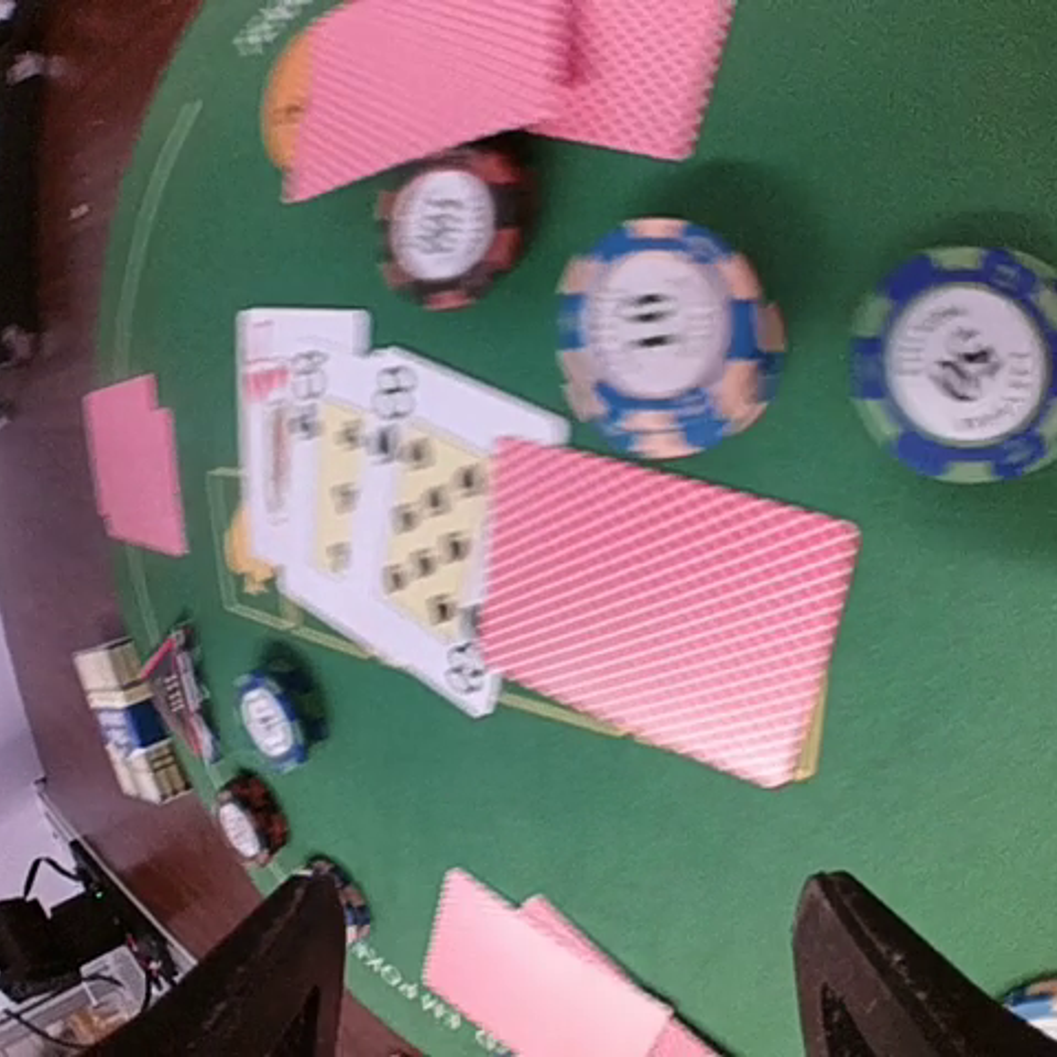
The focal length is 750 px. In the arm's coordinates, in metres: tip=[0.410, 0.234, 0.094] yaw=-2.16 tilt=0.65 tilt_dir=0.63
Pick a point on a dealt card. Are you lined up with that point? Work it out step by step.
Dealt card: pixel (441, 423)
Where the gripper would land if lowered vertically: (778, 711)
Offset right in the image ≈ -0.091 m
Offset up in the image ≈ 0.059 m
Image right, in the arm's axes = (cos(yaw), sin(yaw)) = (cos(-2.16), sin(-2.16)) = (-0.556, -0.831)
Image up, in the arm's axes = (-sin(yaw), cos(yaw)) = (0.831, -0.556)
Move = offset right * image right + offset up * image up = -0.091 * (-0.556, -0.831) + 0.059 * (0.831, -0.556) = (0.100, 0.043) m
New position = tip + move = (0.410, 0.234) + (0.100, 0.043) = (0.510, 0.277) m
Distance to move = sqrt(0.100^2 + 0.043^2) = 0.109 m
Lined up (within 0.02 m)? 0.109 >= 0.02, so no
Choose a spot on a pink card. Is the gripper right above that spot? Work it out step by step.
Pink card: pixel (666, 604)
Where the gripper would land if lowered vertically: (778, 711)
Offset right in the image ≈ -0.027 m
Offset up in the image ≈ 0.020 m
Image right, in the arm's axes = (cos(yaw), sin(yaw)) = (cos(-2.16), sin(-2.16)) = (-0.556, -0.831)
Image up, in the arm's axes = (-sin(yaw), cos(yaw)) = (0.831, -0.556)
Move = offset right * image right + offset up * image up = -0.027 * (-0.556, -0.831) + 0.020 * (0.831, -0.556) = (0.032, 0.011) m
New position = tip + move = (0.410, 0.234) + (0.032, 0.011) = (0.442, 0.245) m
Distance to move = sqrt(0.032^2 + 0.011^2) = 0.034 m
Lined up (within 0.02 m)? 0.034 >= 0.02, so no
